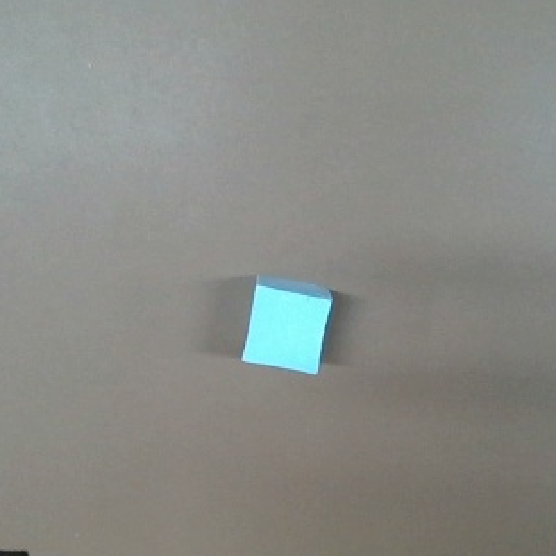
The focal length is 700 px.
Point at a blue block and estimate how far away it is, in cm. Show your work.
Location: (292, 310)
Edges: (251, 317), (325, 331)
Span in the image = √((325 - 251)² + (331 - 317)²) = 75 px
Real span ≈ 5.7 cm
Distance from the camera = focal length · real span / span in the image = 700 · 5.7 / 75 = 53.2 cm
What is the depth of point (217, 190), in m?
0.564
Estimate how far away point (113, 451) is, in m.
0.612
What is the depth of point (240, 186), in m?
0.563
